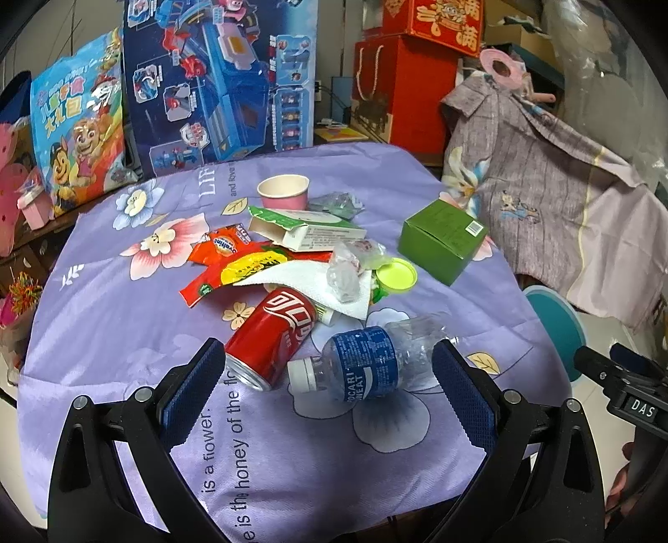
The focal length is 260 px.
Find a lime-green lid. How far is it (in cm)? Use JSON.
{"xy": [397, 274], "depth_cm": 33.9}
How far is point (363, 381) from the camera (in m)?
0.187
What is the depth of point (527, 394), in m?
0.207
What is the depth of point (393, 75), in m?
0.512
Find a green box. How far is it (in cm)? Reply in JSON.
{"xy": [443, 238], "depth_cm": 30.3}
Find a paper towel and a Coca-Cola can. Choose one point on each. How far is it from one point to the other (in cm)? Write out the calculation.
Paper towel: at (309, 288), depth: about 22.9 cm
Coca-Cola can: at (274, 334), depth: about 21.3 cm
Offset in the image plane: about 4.9 cm
Depth offset = 22.9 - 21.3 = 1.6 cm
Straight-line distance = sqrt(offset in the image plane^2 + depth offset^2) = sqrt(4.9^2 + 1.6^2) = 5.2 cm
